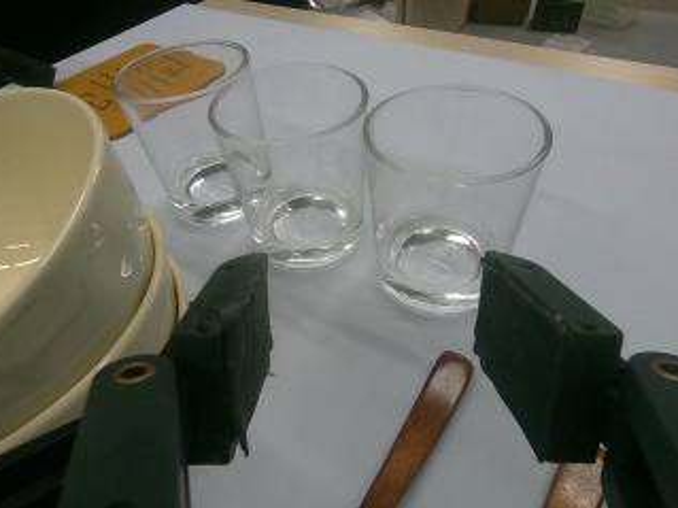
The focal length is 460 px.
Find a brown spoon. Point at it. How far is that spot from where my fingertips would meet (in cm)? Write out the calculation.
Where the fingertips would meet: pixel (370, 283), depth ≈ 11.2 cm
Brown spoon: pixel (441, 394), depth ≈ 19.1 cm
Forward = object depth − fingertip depth = 19.1 − 11.2 = 7.9 cm
Right of the fingertips ≈ 3.6 cm
Down from the fingertips ≈ 5.1 cm
Distance = √(forward² + right² + down²) = √(7.9² + 3.6² + 5.1²) = 10.1 cm
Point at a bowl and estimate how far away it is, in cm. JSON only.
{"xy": [20, 239], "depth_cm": 17.9}
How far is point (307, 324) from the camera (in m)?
0.227
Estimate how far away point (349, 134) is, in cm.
19.6
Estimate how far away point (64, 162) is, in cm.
15.7
